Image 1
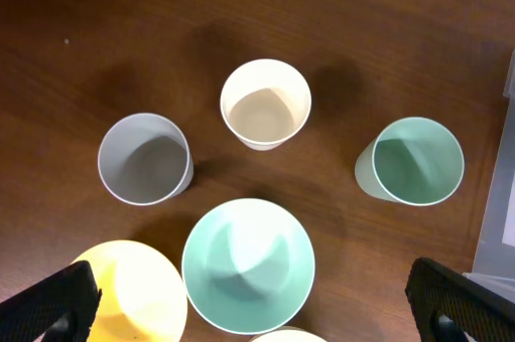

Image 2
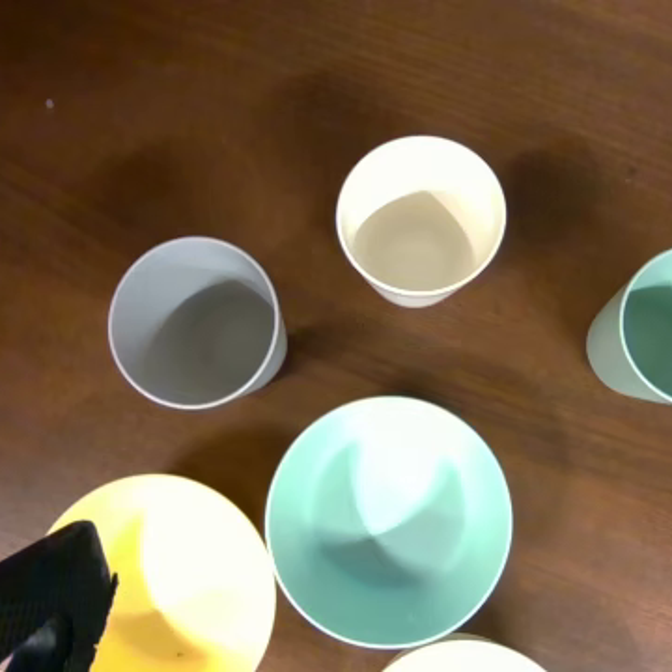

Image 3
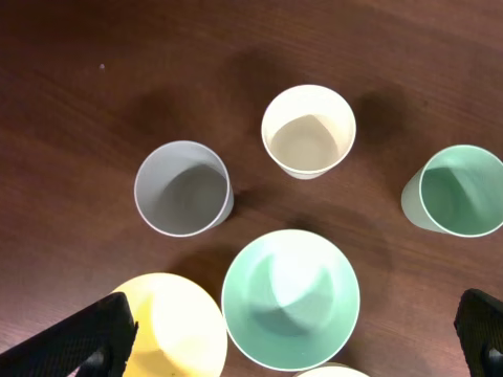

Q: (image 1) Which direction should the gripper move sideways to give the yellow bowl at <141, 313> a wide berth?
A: Right
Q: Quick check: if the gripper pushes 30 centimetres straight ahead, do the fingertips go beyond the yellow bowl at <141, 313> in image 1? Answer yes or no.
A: Yes
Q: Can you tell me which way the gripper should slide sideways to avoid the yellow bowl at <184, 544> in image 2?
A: Right
